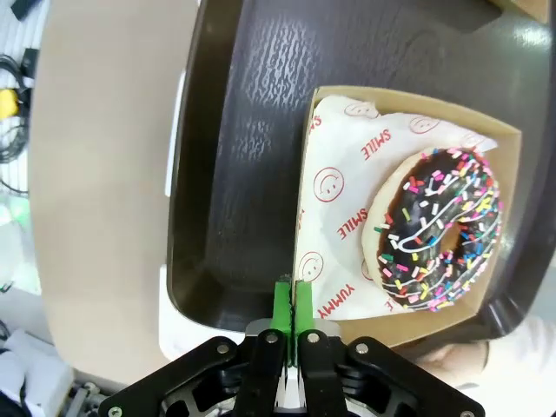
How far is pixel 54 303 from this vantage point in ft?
1.447

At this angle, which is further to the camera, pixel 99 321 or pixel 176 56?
pixel 99 321

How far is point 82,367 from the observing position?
491mm

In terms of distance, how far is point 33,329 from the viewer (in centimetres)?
150.9

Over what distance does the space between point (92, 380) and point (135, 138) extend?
207.6cm

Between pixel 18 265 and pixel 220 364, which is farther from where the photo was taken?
pixel 18 265

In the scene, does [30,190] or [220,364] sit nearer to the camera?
[220,364]

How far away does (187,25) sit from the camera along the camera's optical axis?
331mm

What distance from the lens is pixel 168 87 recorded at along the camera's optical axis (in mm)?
355

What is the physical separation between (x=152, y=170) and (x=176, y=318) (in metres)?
0.221

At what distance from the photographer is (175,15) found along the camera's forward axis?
32.4 centimetres

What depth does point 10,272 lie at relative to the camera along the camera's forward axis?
19.29 inches

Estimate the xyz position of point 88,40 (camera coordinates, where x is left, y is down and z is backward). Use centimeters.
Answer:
(25.6, -23.6, -32.1)

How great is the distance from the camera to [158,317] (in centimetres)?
45.8

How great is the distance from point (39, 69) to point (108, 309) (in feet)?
1.281

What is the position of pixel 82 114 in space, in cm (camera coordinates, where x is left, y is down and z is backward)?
(26.6, -13.8, -35.3)

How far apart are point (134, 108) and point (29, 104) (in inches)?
12.50
